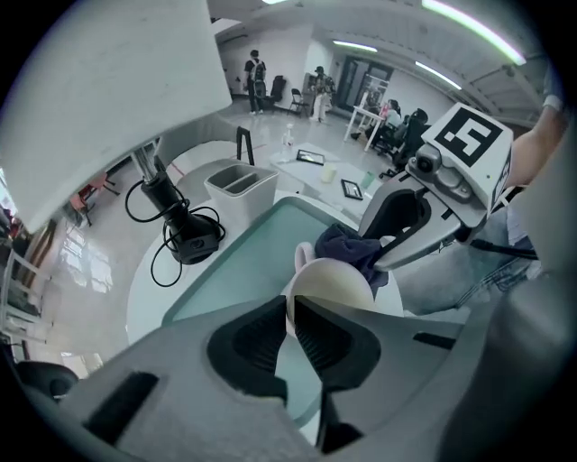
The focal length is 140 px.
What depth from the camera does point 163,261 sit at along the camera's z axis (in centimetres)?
18.8

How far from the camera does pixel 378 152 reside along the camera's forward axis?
264.0 cm

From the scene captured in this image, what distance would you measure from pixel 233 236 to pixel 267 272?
0.09 metres

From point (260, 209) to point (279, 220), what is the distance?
0.05 m

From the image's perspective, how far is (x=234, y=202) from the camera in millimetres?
187

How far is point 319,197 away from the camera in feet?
2.33

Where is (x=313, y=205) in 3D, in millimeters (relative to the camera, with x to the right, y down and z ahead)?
(54, -55, 290)

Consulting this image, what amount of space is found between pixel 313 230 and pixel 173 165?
210.2cm

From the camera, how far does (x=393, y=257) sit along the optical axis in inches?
4.53

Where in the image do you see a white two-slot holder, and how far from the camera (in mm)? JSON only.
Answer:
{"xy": [242, 185], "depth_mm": 240}

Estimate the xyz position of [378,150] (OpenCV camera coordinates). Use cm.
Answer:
(216.8, -195.2, 267.1)

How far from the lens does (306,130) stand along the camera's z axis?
2.63 m

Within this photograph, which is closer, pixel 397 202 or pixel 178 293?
pixel 397 202

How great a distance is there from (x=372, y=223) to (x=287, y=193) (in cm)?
20.1

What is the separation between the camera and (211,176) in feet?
0.77

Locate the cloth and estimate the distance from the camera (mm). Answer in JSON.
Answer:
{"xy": [353, 248], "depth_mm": 125}

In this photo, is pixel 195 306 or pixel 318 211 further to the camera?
pixel 318 211

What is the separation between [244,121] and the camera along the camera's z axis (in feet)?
8.46

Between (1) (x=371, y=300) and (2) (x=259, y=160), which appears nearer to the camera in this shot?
(1) (x=371, y=300)
